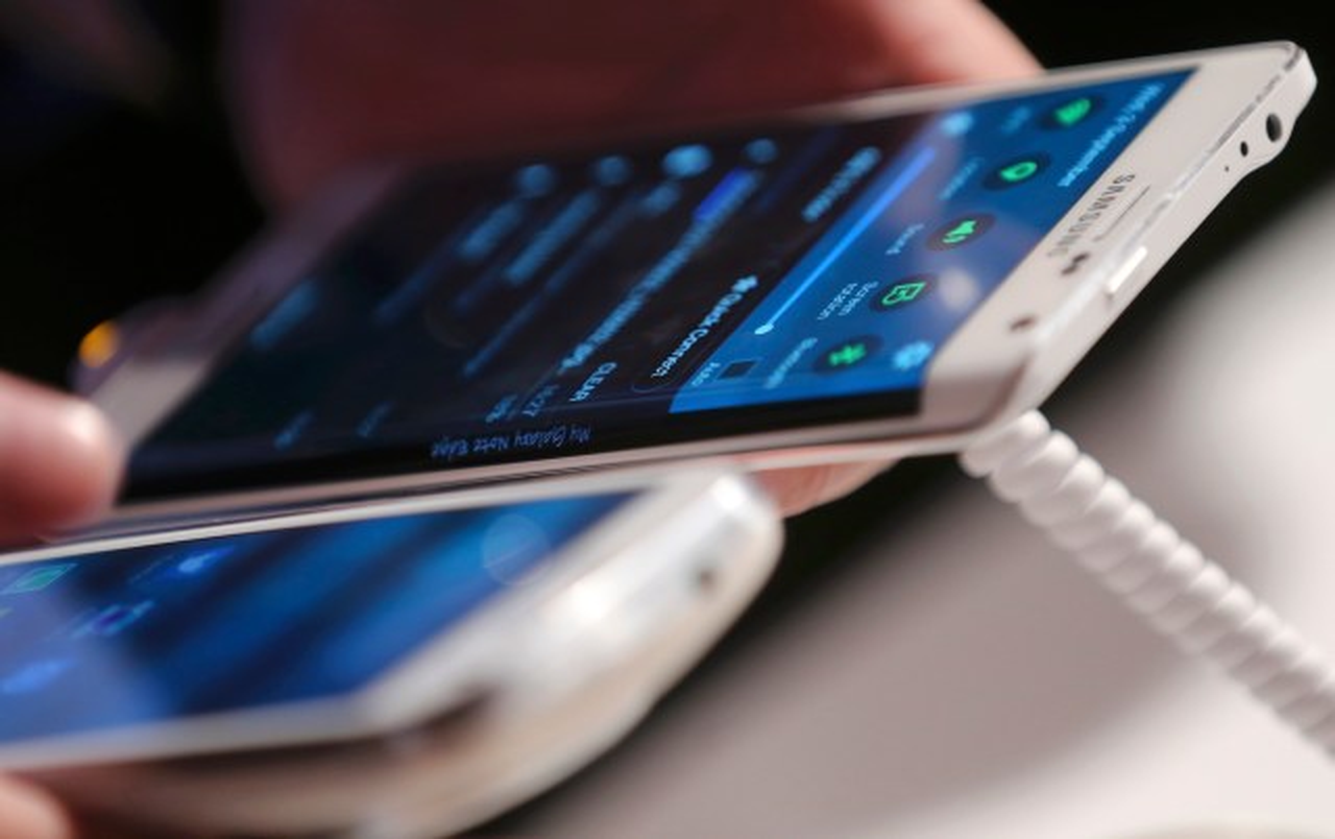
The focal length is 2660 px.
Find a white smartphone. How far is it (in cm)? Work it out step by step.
Pixel: (693, 293)
Edge pixels: (109, 410), (1277, 151)
Span in pixels = sqrt((1277 - 109)^2 + (410 - 151)^2) = 1196 px
Real span ≈ 15.3 cm
Distance = focal length * real span / span in pixels = 2660 * 15.3 / 1196 = 34.0 cm
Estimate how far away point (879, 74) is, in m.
0.395
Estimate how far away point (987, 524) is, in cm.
46.8
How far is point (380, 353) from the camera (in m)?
0.368
